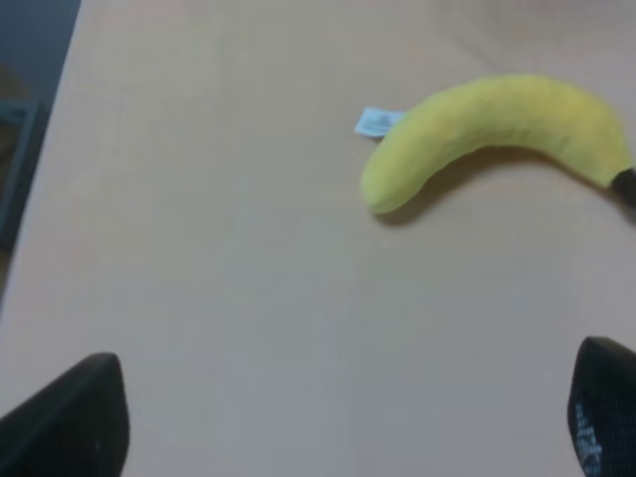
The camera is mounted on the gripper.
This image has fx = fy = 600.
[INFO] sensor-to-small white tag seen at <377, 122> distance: 42.6 cm
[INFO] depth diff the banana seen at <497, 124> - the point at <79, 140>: -6.0 cm
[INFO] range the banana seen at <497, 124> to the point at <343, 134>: 10.6 cm
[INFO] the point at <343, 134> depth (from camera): 42.6 cm
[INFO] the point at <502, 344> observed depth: 37.3 cm
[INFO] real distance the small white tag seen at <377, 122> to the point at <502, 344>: 17.2 cm
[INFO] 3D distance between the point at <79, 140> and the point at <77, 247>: 8.1 cm
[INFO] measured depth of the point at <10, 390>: 38.9 cm
